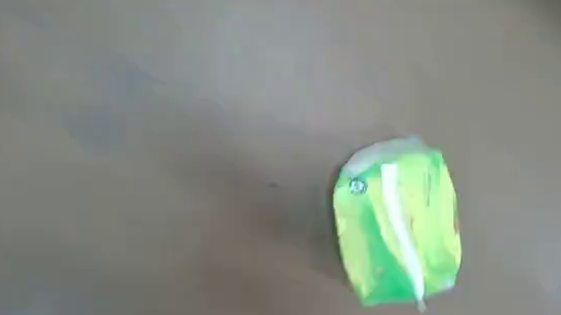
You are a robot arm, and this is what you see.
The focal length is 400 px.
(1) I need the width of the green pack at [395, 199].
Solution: 113 millimeters
